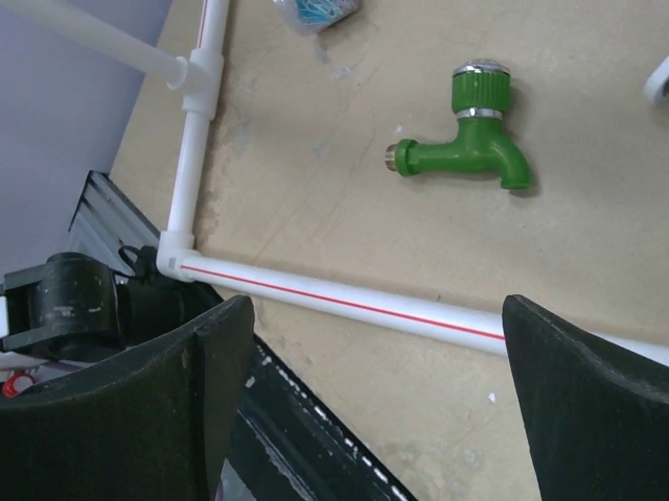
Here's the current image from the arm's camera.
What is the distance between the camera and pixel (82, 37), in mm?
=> I'd say 402 mm.
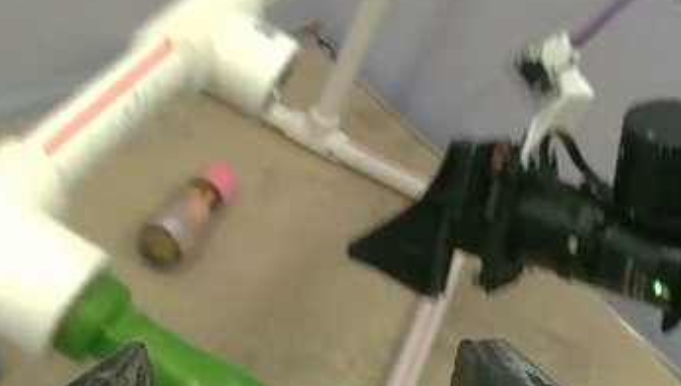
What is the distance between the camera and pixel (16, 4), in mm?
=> I'd say 760 mm.
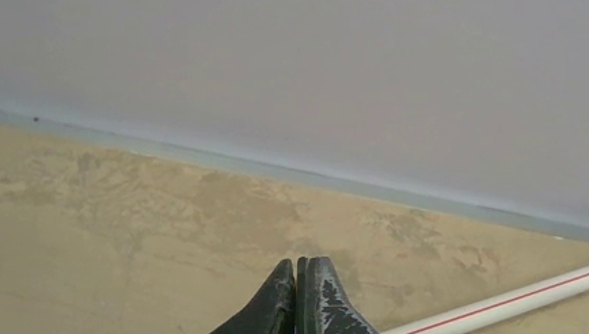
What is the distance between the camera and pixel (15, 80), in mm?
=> I'd say 605 mm.
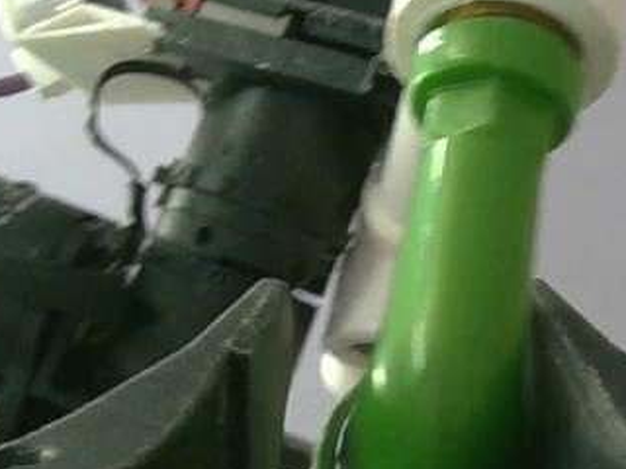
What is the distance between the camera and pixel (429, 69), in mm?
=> I'd say 124 mm.
